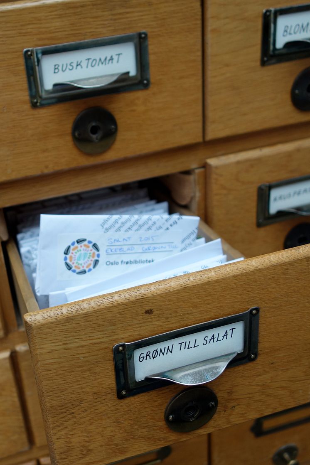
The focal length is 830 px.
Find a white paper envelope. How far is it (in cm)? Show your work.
Position in the image: (105, 245)
Edge pixels: (38, 259), (197, 226)
Span in the image = sqrt((197 - 38)^2 + (259 - 226)^2) = 162 px
True span ≈ 10.4 cm
Distance from the camera = focal length * true span / span in the image = 830 * 10.4 / 162 = 53.3 cm
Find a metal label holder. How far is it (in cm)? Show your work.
Position in the image: (191, 370)
Edge pixels: (116, 378), (258, 335)
Span in the image = sqrt((258 - 116)^2 + (378 - 335)^2) = 148 px
True span ≈ 8.2 cm
Distance from the camera = focal length * true span / span in the image = 830 * 8.2 / 148 = 46.0 cm
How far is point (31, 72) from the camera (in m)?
0.485
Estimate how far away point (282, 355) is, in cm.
47.6
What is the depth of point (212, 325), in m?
0.451
